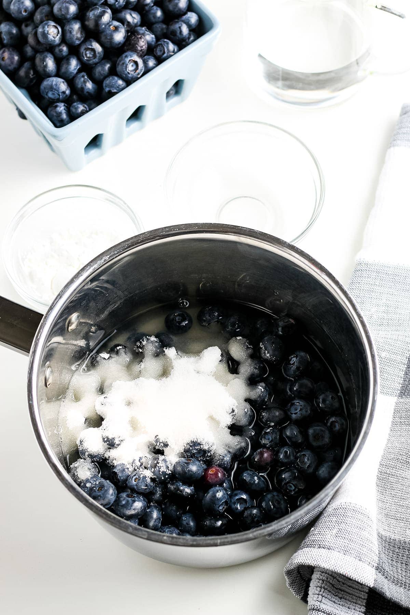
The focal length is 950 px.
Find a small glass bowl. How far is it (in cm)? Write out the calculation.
Pixel: (247, 180)
Edges: (168, 172), (323, 189)
Size in the image = sqrt((323 - 168)**2 + (189 - 172)**2) = 156 px
Physical size ~ 10.4 cm
Distance from the camera = focal length * physical size / size in the image = 950 * 10.4 / 156 = 63.3 cm
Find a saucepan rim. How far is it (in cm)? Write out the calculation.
Pixel: (227, 235)
Edges: (47, 459), (347, 292)
Size in the image = sqrt((347 - 47)**2 + (459 - 292)**2) = 343 px
Physical size ~ 16.2 cm
Distance from the camera = focal length * physical size / size in the image = 950 * 16.2 / 343 = 44.9 cm
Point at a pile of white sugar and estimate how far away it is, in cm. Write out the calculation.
Pixel: (155, 405)
Edges: (59, 423), (251, 386)
Size in the image = sqrt((251 - 59)**2 + (423 - 386)**2) = 196 px
Physical size ~ 10.4 cm
Distance from the camera = focal length * physical size / size in the image = 950 * 10.4 / 196 = 50.4 cm
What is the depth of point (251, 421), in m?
0.511
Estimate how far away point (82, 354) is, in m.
0.527
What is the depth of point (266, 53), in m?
0.642
